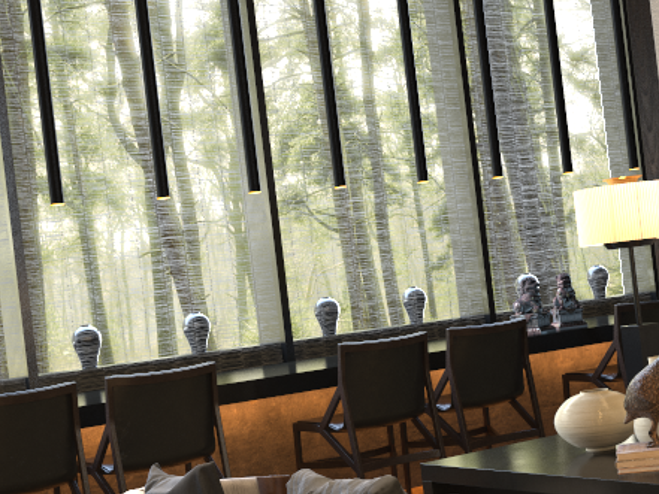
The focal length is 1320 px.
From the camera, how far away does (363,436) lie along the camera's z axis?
668 centimetres

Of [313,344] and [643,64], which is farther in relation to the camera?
[313,344]

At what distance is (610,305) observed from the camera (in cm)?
919

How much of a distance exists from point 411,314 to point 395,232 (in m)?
0.53

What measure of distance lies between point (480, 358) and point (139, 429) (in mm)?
1663

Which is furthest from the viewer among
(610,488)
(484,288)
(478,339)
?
(484,288)

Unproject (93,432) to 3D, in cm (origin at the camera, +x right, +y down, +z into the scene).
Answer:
(-103, 82, 602)

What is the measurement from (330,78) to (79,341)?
79.4 inches

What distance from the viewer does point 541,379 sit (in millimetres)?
7263

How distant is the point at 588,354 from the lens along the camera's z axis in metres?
7.44

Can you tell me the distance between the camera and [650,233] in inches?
185

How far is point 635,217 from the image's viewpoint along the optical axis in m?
4.68

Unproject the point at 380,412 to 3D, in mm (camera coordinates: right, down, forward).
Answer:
(227, 739, 5895)

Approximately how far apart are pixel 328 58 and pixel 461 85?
207 cm

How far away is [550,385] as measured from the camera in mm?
7290

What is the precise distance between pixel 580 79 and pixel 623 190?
4703 mm

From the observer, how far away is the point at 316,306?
805 centimetres

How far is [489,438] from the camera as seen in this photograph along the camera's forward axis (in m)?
6.12

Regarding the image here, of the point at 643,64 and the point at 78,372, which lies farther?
the point at 78,372

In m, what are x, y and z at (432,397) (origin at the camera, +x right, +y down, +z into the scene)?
(0.47, 0.68, 5.97)

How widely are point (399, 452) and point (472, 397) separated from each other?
0.78 meters

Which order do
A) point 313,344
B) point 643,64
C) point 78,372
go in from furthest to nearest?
1. point 313,344
2. point 78,372
3. point 643,64

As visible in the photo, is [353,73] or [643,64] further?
[353,73]
